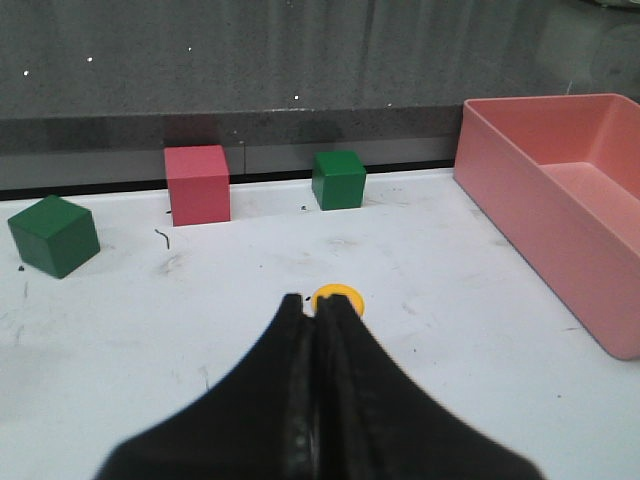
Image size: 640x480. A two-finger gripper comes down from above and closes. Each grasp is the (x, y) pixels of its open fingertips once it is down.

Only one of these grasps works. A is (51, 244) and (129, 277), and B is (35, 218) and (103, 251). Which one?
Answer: B

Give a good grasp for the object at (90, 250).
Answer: [[9, 241], [103, 241]]

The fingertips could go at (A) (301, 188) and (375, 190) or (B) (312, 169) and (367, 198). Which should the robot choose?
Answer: A

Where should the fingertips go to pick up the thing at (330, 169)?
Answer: [[300, 184], [371, 181]]

